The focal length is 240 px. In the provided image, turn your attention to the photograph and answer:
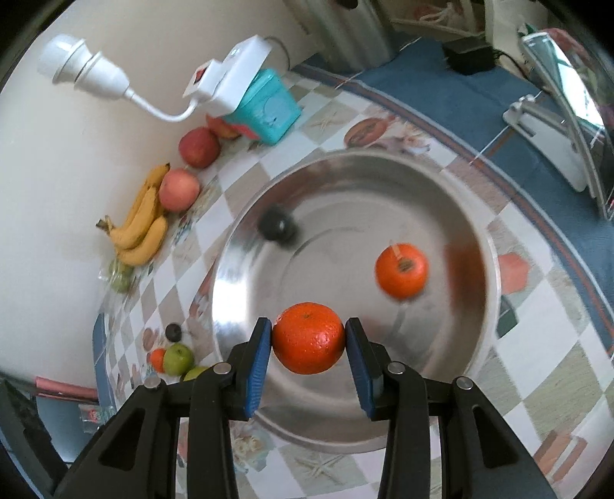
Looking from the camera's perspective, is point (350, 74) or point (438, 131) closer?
point (438, 131)

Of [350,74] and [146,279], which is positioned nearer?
[350,74]

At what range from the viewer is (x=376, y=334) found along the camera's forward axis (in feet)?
0.54

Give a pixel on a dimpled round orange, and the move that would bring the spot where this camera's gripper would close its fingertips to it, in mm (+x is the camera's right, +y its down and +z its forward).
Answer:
(309, 338), offset (0, -2, -24)

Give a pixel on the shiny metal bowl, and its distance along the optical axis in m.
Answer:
(448, 230), 0.143 m

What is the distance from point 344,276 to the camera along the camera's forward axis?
189 mm

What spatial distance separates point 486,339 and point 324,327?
0.09 m

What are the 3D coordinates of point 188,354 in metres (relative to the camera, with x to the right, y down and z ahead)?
(-0.138, 0.107, 0.239)

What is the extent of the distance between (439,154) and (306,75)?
11.61 inches

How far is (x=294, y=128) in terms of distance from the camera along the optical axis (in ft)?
0.91

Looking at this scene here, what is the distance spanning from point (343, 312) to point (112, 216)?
1.809ft

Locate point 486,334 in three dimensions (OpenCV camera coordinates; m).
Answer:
(0.100, 0.039, 0.098)

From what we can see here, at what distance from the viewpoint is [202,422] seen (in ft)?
0.16

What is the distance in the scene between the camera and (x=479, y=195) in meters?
0.14

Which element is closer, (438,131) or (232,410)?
(232,410)

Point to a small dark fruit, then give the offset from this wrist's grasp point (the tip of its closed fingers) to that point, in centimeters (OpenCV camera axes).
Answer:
(274, 227), offset (-2.9, -7.0, 8.3)

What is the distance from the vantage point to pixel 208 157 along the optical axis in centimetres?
34.5

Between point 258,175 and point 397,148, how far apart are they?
0.17 m

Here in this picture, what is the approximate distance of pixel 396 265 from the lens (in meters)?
0.14

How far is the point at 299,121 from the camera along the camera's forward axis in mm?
276
